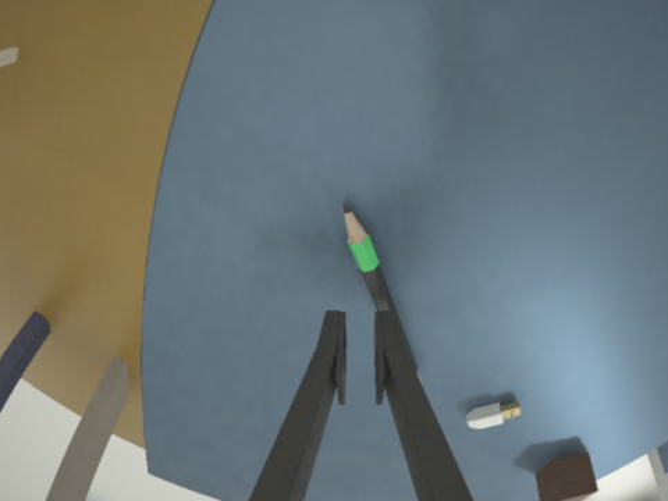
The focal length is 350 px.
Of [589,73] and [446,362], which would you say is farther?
[446,362]

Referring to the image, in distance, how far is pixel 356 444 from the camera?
0.761 feet

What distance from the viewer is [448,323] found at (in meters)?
0.144

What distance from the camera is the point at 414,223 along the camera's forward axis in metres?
0.117

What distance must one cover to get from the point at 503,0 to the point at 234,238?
120mm

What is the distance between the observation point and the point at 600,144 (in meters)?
0.089

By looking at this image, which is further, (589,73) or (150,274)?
(150,274)

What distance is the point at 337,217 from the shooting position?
11.9 centimetres

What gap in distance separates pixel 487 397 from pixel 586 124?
15.9 centimetres

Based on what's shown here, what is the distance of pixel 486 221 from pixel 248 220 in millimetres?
84

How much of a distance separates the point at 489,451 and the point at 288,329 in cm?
20.9

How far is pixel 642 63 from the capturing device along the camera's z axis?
6.9 centimetres

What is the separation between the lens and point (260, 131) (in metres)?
0.103

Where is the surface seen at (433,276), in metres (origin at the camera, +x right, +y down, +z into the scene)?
(0.038, 0.010, 0.129)

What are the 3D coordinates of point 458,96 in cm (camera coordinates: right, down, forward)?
(3.5, -4.5, 9.0)

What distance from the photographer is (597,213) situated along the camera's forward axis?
104 mm
